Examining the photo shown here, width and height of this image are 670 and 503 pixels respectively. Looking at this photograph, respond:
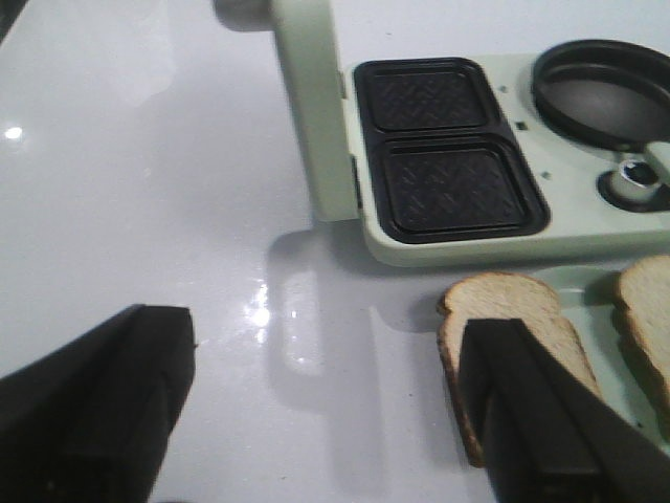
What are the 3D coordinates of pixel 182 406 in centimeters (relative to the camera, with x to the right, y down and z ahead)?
(-3.0, 3.4, 9.9)

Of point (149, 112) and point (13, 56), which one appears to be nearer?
point (149, 112)

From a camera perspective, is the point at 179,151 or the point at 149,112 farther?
the point at 149,112

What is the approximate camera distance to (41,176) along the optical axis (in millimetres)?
521

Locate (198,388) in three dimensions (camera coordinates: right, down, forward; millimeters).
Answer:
(-100, 117, 376)

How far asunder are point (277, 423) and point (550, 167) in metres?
0.307

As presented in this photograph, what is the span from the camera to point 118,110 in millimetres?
593

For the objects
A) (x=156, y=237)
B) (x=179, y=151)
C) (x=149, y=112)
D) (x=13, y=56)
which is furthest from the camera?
(x=13, y=56)

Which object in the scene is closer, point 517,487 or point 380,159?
point 517,487

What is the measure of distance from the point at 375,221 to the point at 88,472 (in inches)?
13.55

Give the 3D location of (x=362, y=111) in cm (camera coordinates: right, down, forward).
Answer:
(2.6, -11.3, 49.9)

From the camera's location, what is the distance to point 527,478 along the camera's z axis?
0.233 feet

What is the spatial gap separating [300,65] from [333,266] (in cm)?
21.6

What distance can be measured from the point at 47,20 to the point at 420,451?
0.741 meters

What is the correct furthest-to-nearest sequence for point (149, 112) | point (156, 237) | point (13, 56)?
1. point (13, 56)
2. point (149, 112)
3. point (156, 237)

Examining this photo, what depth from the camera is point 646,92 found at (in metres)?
0.528

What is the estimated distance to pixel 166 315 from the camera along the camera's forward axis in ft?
0.340

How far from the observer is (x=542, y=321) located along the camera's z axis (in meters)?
0.381

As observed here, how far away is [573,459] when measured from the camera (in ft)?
0.227

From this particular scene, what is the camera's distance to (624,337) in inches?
15.35

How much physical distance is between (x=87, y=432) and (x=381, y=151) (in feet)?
1.343

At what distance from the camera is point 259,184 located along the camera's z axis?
515 mm

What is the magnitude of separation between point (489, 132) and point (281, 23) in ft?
0.901
